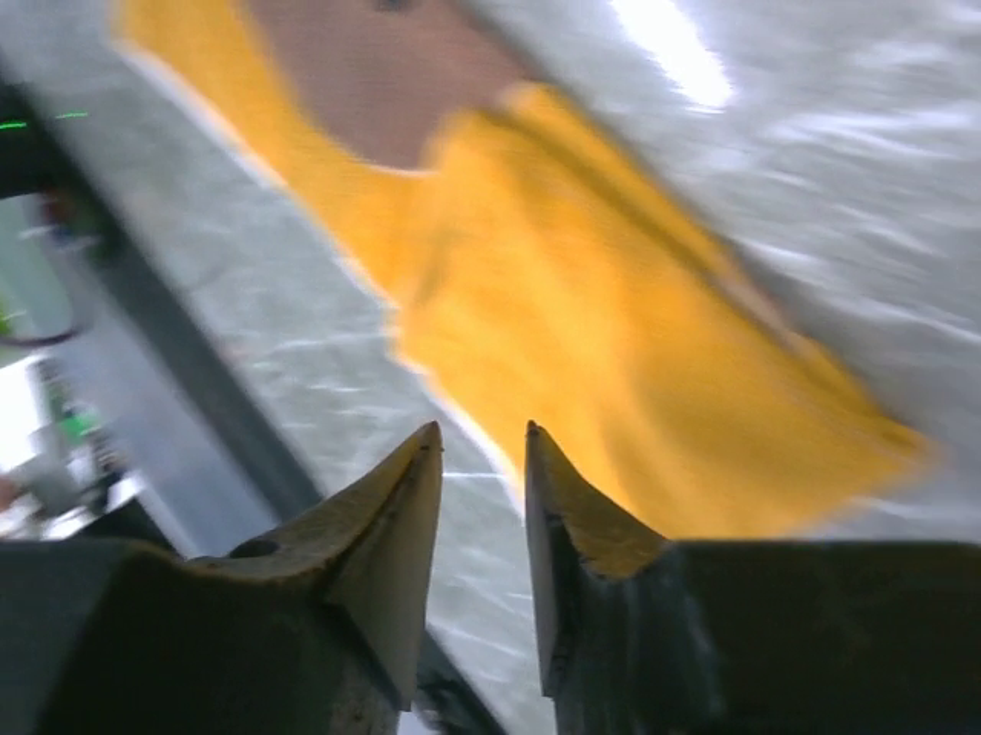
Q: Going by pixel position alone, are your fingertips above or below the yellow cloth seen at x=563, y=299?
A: The fingertips appear below the yellow cloth seen at x=563, y=299 in the camera image.
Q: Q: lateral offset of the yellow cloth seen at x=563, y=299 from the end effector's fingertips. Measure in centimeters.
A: Probably 2.4 cm to the right.
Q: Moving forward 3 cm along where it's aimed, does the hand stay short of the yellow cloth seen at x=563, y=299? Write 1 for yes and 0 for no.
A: 1
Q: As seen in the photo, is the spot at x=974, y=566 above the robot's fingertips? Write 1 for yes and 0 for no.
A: 0.
